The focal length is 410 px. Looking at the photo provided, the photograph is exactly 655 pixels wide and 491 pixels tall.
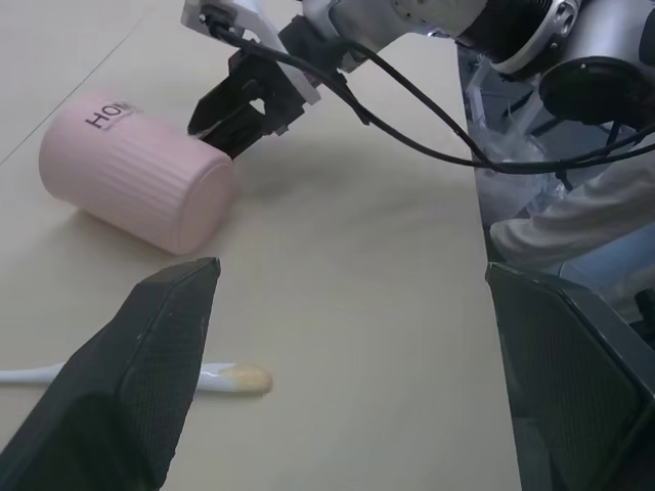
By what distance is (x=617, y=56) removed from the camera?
0.260 m

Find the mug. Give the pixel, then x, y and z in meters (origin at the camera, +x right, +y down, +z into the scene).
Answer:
(134, 174), at (-0.123, -0.046, 0.257)

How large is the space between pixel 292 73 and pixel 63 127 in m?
0.157

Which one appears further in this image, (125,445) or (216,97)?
(216,97)

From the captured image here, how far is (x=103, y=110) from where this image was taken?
26.7 centimetres

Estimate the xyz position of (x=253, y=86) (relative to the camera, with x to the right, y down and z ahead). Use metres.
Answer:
(-0.054, -0.117, 0.292)

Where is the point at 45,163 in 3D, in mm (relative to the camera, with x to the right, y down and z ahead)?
(-188, -56, 266)

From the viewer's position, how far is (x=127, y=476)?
2.38 inches

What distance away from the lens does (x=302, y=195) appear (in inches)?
13.29

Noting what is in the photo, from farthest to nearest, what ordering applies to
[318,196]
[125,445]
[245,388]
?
[318,196], [245,388], [125,445]

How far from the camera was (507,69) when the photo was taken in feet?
0.972

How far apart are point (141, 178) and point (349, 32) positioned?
0.178 meters

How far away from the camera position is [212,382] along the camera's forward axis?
0.237 m

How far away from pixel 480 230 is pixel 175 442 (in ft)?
1.075

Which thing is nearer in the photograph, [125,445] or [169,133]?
[125,445]

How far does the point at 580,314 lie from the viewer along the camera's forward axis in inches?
2.67

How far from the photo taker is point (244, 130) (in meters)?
0.310

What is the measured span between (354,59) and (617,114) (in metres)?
0.194
